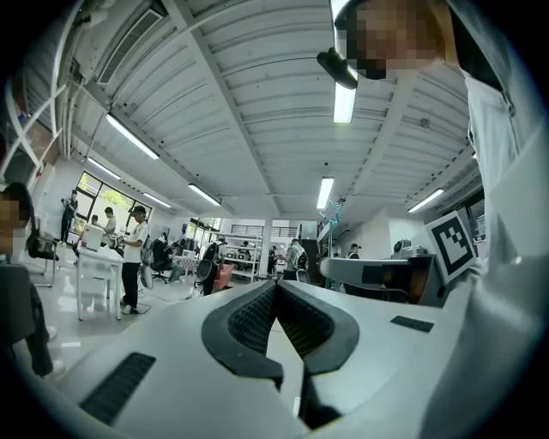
Operator: depth of the point at (390, 247)
Give it in centimetres. Round it. Format: JSON
Robot: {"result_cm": 289}
Operator: depth of the point at (202, 138)
Give it in centimetres. Round it. Format: JSON
Robot: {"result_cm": 194}
Operator: depth of the point at (184, 252)
Give it in centimetres. Round it. Format: JSON
Robot: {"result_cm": 423}
Operator: depth of the point at (261, 227)
Give it in centimetres. Round it. Format: JSON
Robot: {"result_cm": 528}
Operator: depth of the point at (266, 198)
Give it in centimetres. Round it. Format: JSON
Robot: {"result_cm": 395}
Operator: depth of the point at (276, 147)
Give it in centimetres. Round it. Format: JSON
Robot: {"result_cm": 211}
Operator: Depth reading at the point at (181, 168) in centimetres? Round it. Format: JSON
Robot: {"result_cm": 268}
